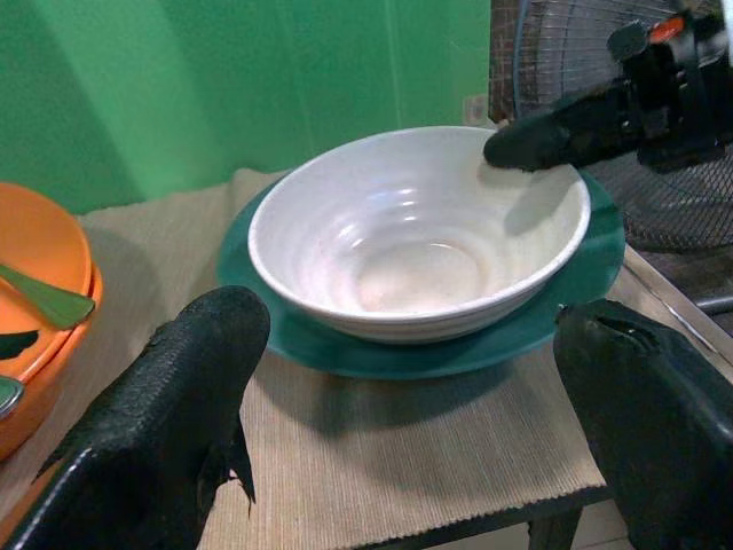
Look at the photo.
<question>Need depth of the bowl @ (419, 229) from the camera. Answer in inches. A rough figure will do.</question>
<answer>The bowl @ (419, 229) sits about 11 in away.</answer>
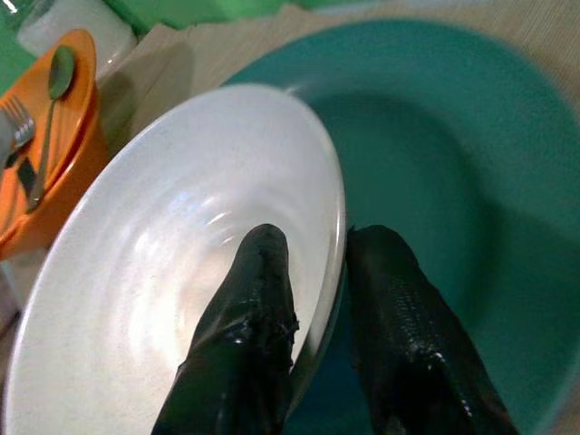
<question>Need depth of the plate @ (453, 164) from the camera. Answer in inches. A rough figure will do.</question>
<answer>The plate @ (453, 164) sits about 5 in away.</answer>
